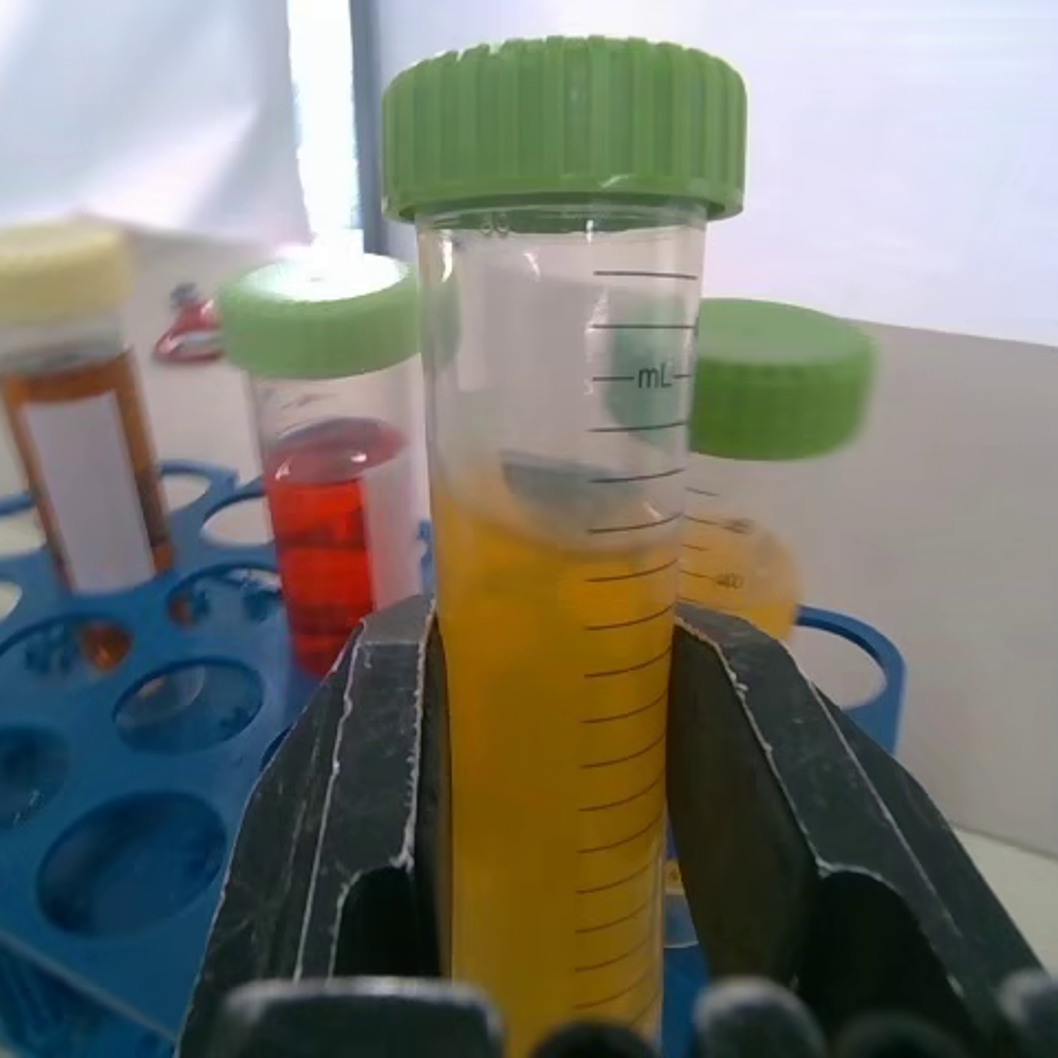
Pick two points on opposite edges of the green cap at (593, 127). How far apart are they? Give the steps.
Real size ≈ 3.1 cm
Opposite edges: (384, 129), (743, 127)
Apparent size = √((743 - 384)² + (129 - 127)²) = 359 px
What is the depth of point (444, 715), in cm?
8.0
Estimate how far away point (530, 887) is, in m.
0.089
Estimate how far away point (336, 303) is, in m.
0.144
